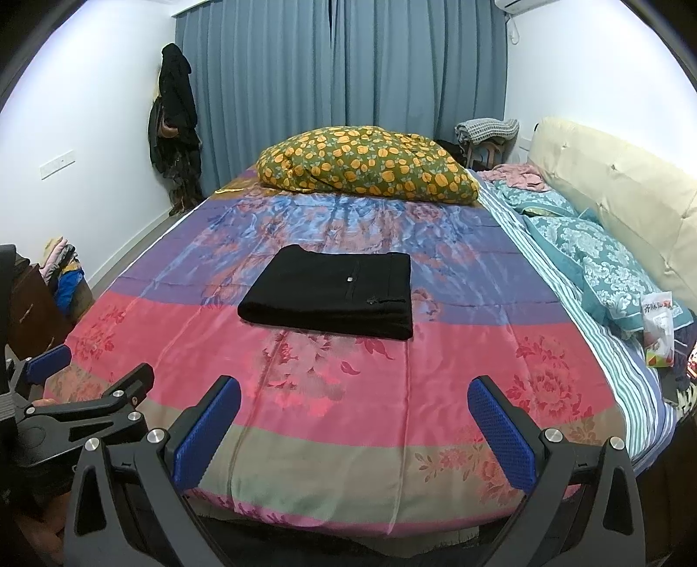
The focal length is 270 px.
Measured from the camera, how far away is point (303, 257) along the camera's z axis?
1.945ft

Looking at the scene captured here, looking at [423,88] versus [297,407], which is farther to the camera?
[423,88]

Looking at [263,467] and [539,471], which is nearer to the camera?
[539,471]

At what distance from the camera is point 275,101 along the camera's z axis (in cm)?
186.7

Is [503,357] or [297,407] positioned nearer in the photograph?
[297,407]

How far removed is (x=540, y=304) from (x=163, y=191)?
116.15 inches

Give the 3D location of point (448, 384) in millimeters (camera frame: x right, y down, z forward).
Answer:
(146, 131, 375)

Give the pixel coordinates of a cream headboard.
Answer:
(619, 188)

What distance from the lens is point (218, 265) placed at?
0.63 metres

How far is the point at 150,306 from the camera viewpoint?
0.50 m

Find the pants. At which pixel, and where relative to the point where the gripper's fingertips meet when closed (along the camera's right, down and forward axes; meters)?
(336, 295), offset (-0.030, -0.043, 0.349)

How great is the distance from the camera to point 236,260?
65.0cm

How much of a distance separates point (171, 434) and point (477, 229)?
37.93 inches

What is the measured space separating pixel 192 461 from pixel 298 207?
956 mm

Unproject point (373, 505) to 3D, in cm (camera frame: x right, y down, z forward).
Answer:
(2.5, 24.3, 24.6)

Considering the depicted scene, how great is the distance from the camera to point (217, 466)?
260 millimetres

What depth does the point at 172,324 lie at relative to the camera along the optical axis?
0.46 metres

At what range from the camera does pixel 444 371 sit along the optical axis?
397 mm

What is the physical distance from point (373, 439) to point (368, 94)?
2489 mm
